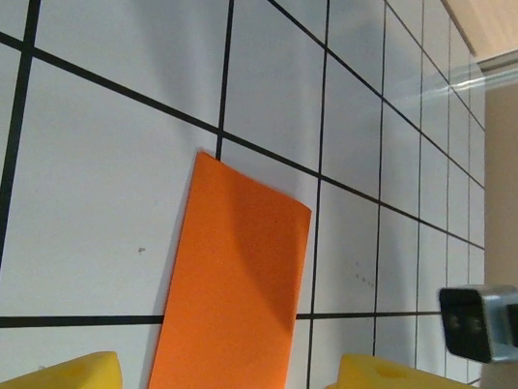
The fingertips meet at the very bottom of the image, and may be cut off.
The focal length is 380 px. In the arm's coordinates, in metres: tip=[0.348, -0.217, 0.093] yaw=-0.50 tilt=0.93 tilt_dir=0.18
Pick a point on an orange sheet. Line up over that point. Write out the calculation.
Orange sheet: pixel (218, 375)
Where the gripper would land: (77, 328)
Offset right in the picture ~ 0.078 m
Offset up in the picture ~ -0.034 m
Picture right, in the arm's axes = (cos(yaw), sin(yaw)) = (cos(-0.50), sin(-0.50)) = (0.878, -0.479)
Picture up, in the arm's axes = (-sin(yaw), cos(yaw)) = (0.479, 0.878)
Move = offset right * picture right + offset up * picture up = 0.078 * (0.878, -0.479) + (-0.034) * (0.479, 0.878) = (0.052, -0.067) m
Target = tip + move = (0.348, -0.217) + (0.052, -0.067) = (0.400, -0.284) m
Length of the move = sqrt(0.052**2 + (-0.067)**2) = 0.085 m
Lined up before moving (within 0.02 m)? 0.085 >= 0.02, so no
